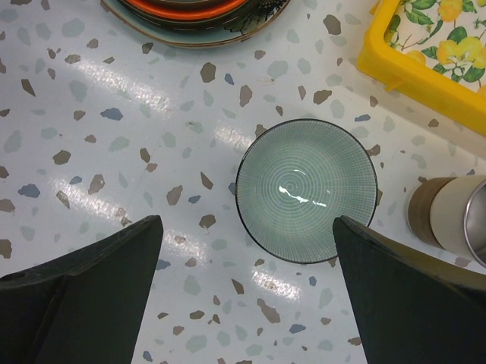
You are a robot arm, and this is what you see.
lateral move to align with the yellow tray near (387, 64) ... 11.1 centimetres right.
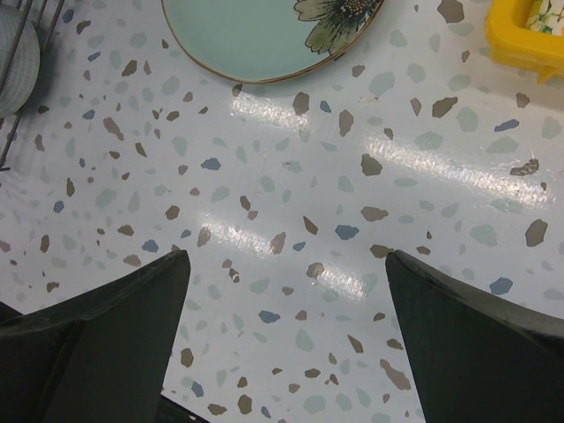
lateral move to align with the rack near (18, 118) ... 27.9 centimetres left.
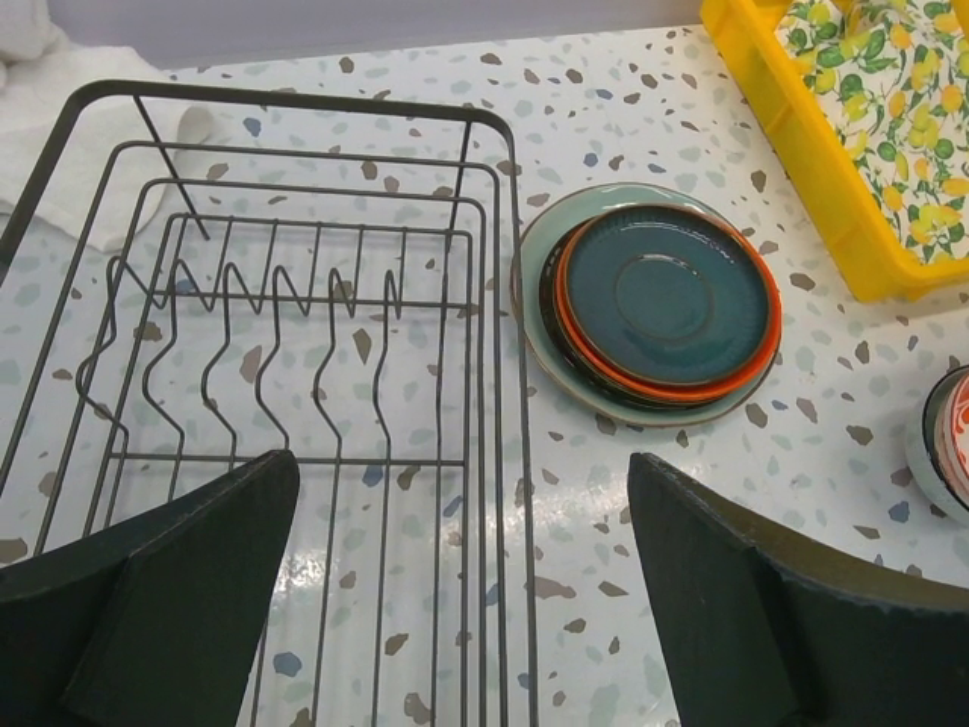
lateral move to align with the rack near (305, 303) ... 12.3 centimetres left.
